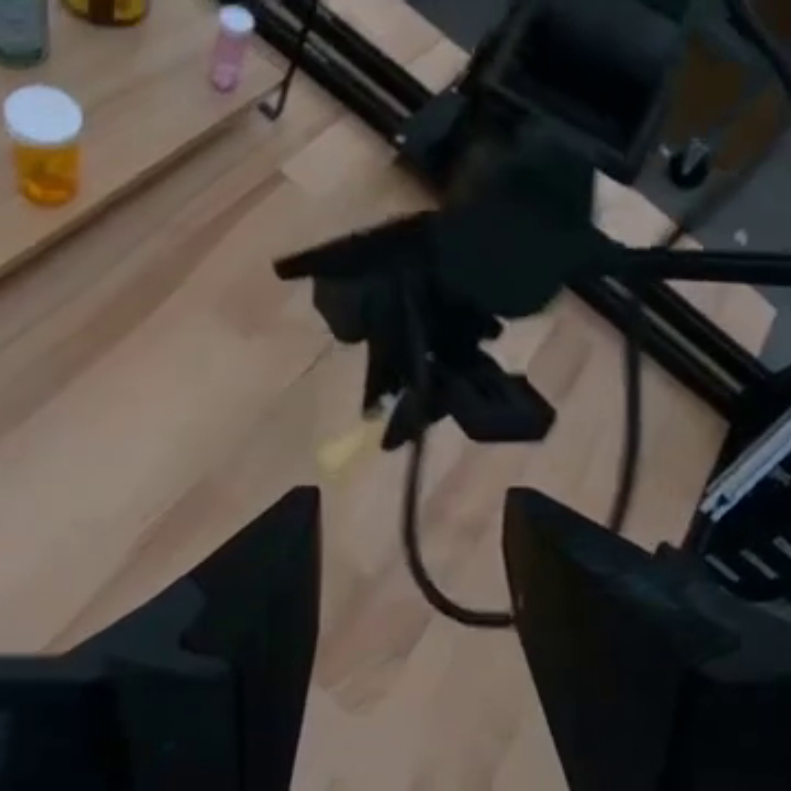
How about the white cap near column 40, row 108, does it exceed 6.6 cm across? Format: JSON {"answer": false}
